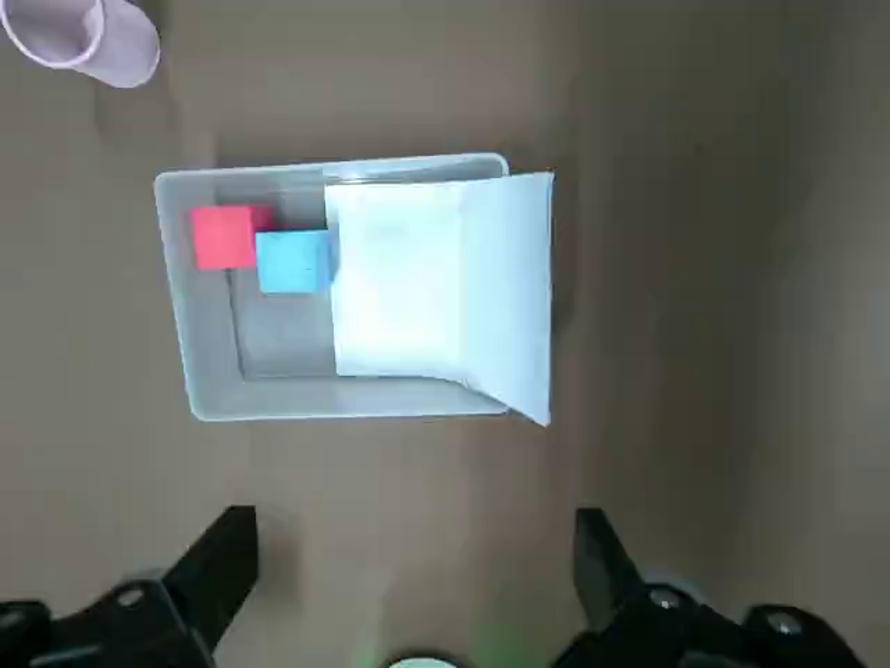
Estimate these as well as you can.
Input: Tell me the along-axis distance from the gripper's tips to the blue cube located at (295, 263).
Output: Around 39.2 cm.
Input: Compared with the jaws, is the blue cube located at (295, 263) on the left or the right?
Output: Left.
